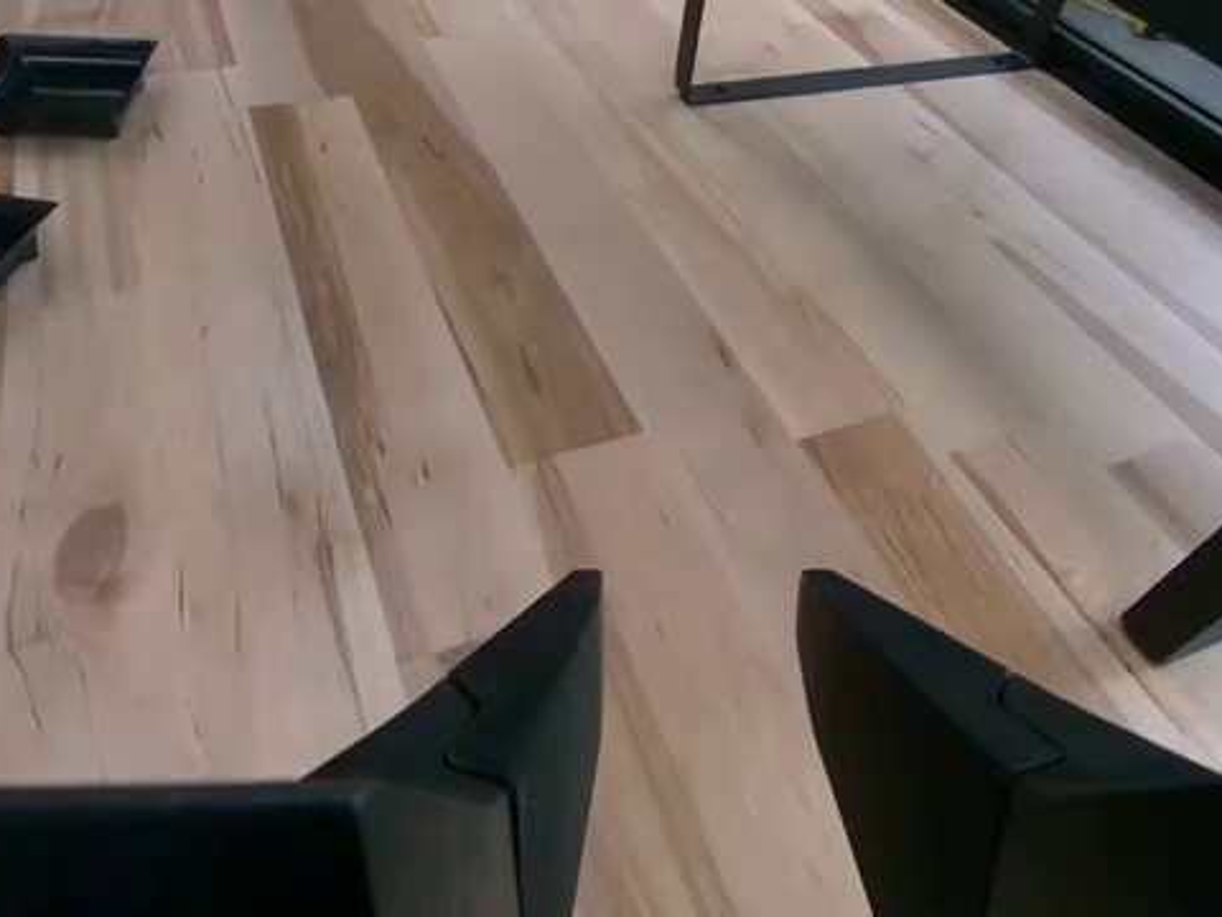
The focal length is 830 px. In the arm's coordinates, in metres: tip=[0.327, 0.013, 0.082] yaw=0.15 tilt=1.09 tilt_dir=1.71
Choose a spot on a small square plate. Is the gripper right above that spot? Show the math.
Small square plate: at (54, 85)
Going straight down, the gripper lands at: (679, 838)
Gap right in the picture ≈ -0.256 m
Gap up in the picture ≈ 0.287 m
Picture right, in the arm's axes = (cos(yaw), sin(yaw)) = (cos(0.15), sin(0.15)) = (0.989, 0.149)
Picture up, in the arm's axes = (-sin(yaw), cos(yaw)) = (-0.149, 0.989)
Move = gap right × picture right + gap up × picture up = -0.256 × (0.989, 0.149) + 0.287 × (-0.149, 0.989) = (-0.296, 0.246) m
Target = tip + move = (0.327, 0.013) + (-0.296, 0.246) = (0.031, 0.259) m
Length of the move = √((-0.296)² + 0.246²) = 0.385 m
Lined up (within 0.02 m)? 0.385 ≥ 0.02, so no
